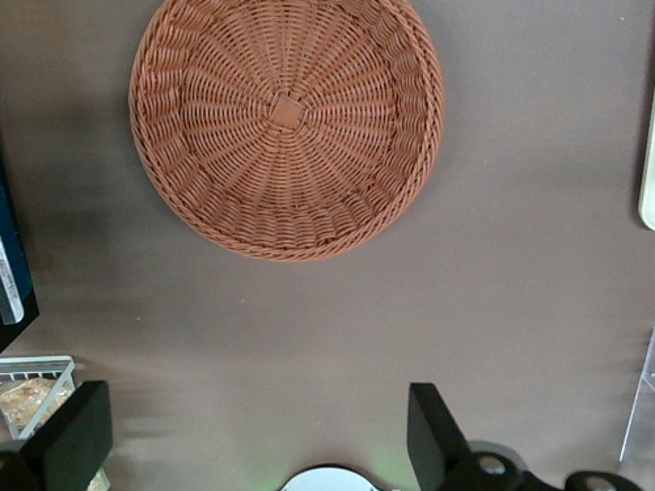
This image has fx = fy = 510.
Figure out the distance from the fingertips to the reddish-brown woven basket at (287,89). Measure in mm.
Around 383 mm, I'd say.
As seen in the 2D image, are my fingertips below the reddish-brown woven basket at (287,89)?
Yes.
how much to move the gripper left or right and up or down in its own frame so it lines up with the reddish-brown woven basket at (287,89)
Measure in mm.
The gripper should go 1 mm right and 130 mm up.
